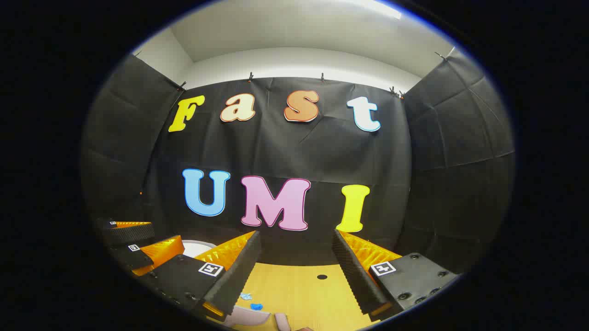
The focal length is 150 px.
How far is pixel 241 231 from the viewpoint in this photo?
0.765 meters

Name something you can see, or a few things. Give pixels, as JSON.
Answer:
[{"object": "bin", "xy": [195, 248]}, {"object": "desktop", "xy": [299, 289]}, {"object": "broom", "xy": [281, 321]}, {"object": "blue scraps", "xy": [257, 306]}]
